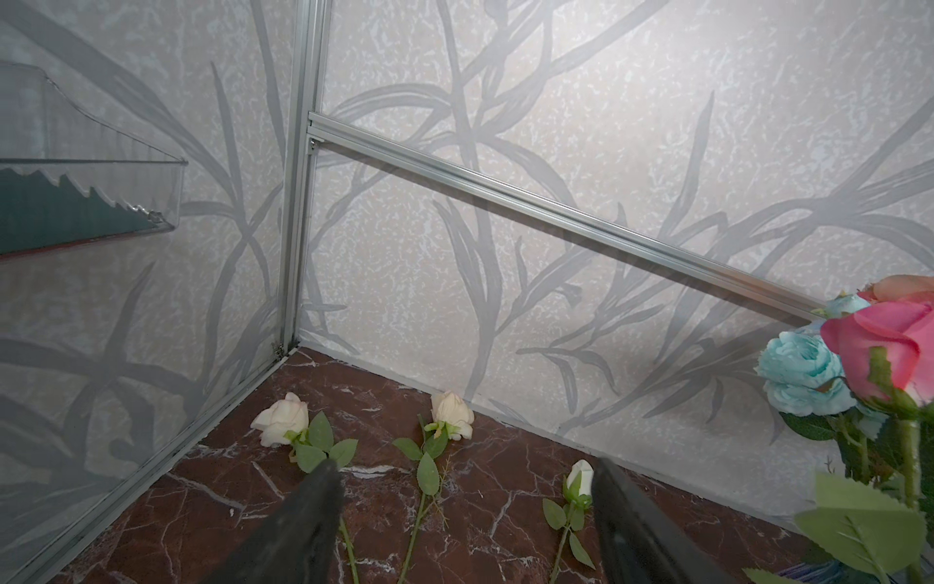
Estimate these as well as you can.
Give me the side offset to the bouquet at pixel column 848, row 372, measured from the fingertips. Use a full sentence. Seen from the wrist camera, the bouquet at pixel column 848, row 372 is offset from the fingertips by 31.5 cm to the right.
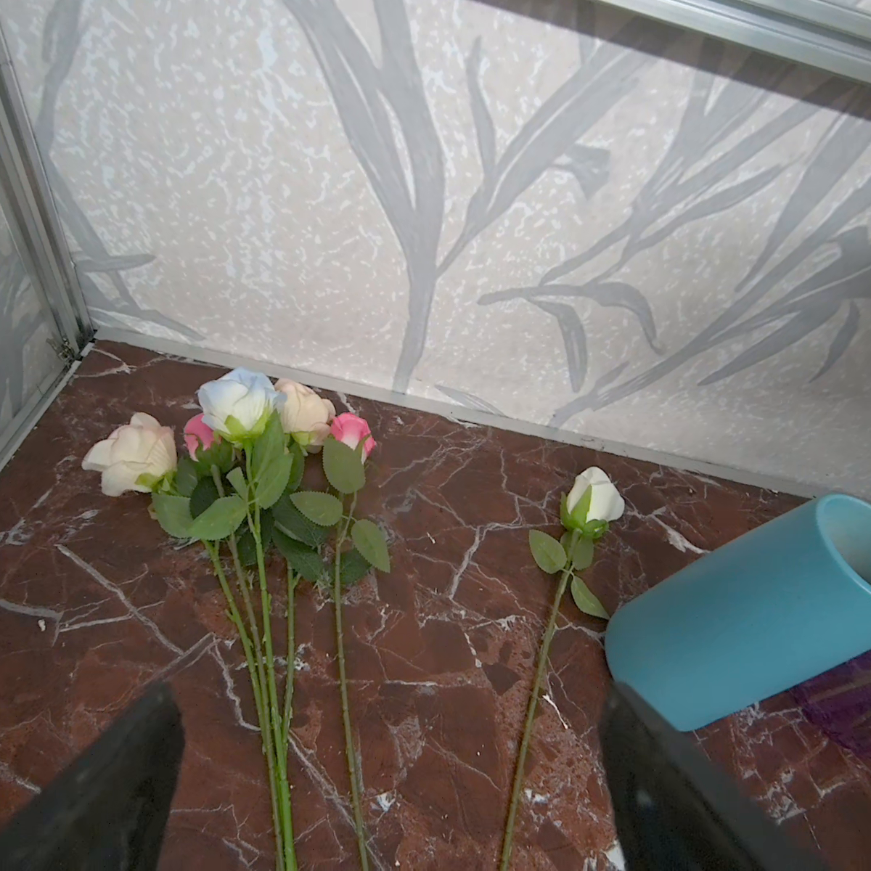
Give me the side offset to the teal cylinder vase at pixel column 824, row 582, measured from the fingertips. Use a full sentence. Seen from the wrist camera, the teal cylinder vase at pixel column 824, row 582 is offset from the fingertips by 24.8 cm to the right.
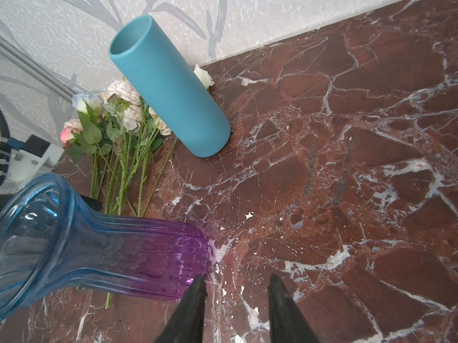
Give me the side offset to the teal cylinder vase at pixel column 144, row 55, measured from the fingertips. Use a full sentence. Seen from the wrist camera, the teal cylinder vase at pixel column 144, row 55 is offset from the fingertips by 10.2 cm to the left.
